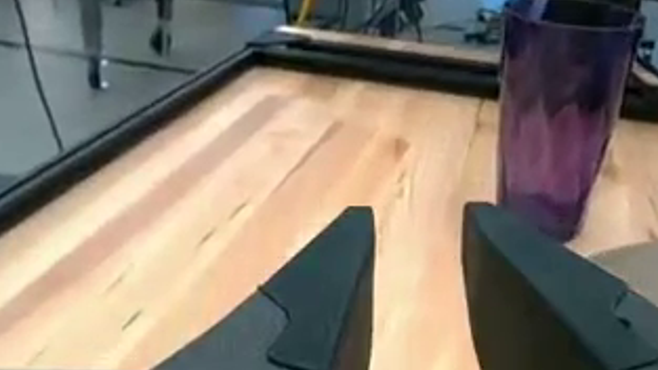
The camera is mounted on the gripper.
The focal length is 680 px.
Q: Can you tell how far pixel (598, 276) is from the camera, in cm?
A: That's 7.8 centimeters.
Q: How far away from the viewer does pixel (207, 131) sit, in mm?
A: Its depth is about 628 millimeters.
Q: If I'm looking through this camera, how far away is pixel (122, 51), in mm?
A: It's roughly 3425 millimeters from the lens.
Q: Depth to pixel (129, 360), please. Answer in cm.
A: It's about 36.6 centimeters away.
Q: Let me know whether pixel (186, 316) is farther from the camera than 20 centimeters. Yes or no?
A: yes
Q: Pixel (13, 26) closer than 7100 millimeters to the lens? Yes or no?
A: yes
